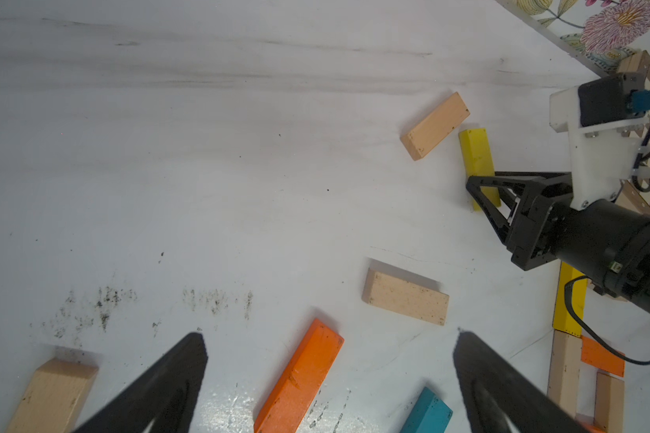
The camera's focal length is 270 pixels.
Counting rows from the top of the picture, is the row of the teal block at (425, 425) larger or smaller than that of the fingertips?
The row number is larger for the teal block at (425, 425).

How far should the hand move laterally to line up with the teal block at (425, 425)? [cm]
8.7 centimetres to the right or so.

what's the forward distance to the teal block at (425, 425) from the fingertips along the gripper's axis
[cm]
6.7 centimetres ahead.

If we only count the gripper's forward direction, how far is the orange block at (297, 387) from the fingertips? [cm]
6.4 centimetres.

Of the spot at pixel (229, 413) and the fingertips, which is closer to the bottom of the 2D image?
The spot at pixel (229, 413) is closer to the bottom edge than the fingertips.

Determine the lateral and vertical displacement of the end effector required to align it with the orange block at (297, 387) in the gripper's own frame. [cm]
You'd move 2.8 centimetres to the left and 13.5 centimetres down.

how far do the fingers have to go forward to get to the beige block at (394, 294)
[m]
Looks like 0.121 metres.

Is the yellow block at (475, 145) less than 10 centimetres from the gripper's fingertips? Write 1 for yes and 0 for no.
0

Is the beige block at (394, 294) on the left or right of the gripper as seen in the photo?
I'm going with right.

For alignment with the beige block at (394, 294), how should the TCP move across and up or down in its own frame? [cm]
In the gripper frame, pointing the fingers straight at the beige block at (394, 294) calls for a shift of 5.9 centimetres to the right and 9.9 centimetres down.

